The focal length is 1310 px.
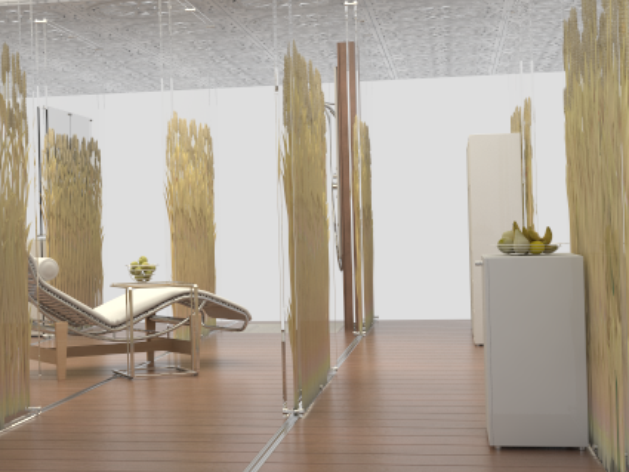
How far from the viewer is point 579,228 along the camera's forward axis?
17.4 feet

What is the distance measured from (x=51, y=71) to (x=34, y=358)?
16.3 feet

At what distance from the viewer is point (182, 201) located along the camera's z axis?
960 centimetres

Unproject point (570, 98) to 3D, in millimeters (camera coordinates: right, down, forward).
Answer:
(1034, -562, 5513)

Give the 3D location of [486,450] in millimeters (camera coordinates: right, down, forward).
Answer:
(642, 811, 5095)

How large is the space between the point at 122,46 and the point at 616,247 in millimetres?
10072

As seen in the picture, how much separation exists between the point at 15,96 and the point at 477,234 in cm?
431

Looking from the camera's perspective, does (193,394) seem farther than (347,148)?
No

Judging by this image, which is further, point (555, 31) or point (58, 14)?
point (555, 31)

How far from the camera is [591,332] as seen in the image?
16.2 feet

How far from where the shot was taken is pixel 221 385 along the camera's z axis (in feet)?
23.7

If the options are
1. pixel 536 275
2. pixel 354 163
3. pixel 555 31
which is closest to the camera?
pixel 536 275

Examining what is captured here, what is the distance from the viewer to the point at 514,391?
16.7 ft

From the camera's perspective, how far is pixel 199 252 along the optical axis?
33.4 feet

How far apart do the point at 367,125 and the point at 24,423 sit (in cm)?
598

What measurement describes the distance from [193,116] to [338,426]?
4813mm

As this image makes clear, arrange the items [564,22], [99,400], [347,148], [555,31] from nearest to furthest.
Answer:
[564,22] < [99,400] < [347,148] < [555,31]

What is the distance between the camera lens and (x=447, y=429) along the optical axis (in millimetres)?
5606

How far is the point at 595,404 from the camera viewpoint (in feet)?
16.0

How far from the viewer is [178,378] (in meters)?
7.62

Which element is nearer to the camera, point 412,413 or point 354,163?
point 412,413

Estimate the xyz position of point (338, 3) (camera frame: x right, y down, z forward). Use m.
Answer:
(0.20, -2.02, 11.49)

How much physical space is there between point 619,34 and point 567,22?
1302 mm
